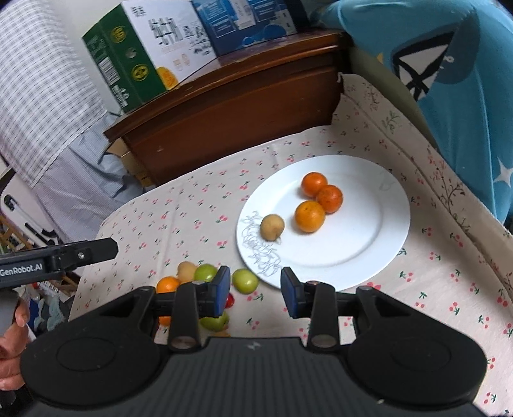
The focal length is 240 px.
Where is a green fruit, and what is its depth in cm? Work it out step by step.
Position in the image: (244, 281)
Endpoints: (236, 289), (252, 273)
Apparent size = √((252 − 236)² + (289 − 273)²) = 23 px
Actual size ≈ 2.4 cm
Distance from the camera = focal length × actual size ÷ apparent size = 240 × 2.4 ÷ 23 = 25.0 cm
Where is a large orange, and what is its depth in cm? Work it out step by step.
Position in the image: (308, 216)
Endpoints: (301, 203), (318, 229)
Apparent size = √((318 − 301)² + (229 − 203)²) = 31 px
Actual size ≈ 3.4 cm
Distance from the camera = focal length × actual size ÷ apparent size = 240 × 3.4 ÷ 31 = 26.3 cm
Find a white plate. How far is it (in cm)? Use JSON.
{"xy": [358, 239], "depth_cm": 23.2}
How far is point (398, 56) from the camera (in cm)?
16.6
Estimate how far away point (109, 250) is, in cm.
18.9
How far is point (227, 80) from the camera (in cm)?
33.8
